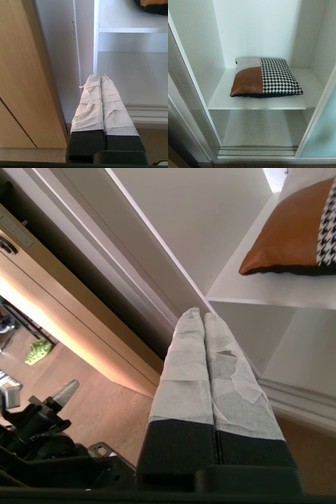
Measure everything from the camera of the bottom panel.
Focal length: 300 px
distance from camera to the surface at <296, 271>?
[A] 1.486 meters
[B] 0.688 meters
B

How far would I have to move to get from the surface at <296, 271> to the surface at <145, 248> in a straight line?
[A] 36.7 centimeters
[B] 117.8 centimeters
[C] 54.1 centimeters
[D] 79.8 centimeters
A

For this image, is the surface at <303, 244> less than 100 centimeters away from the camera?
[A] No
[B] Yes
B

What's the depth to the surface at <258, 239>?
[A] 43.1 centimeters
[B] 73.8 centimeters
B

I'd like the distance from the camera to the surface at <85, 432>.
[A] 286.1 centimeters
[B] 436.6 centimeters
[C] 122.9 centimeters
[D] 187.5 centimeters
D

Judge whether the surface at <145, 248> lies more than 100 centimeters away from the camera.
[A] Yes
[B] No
B

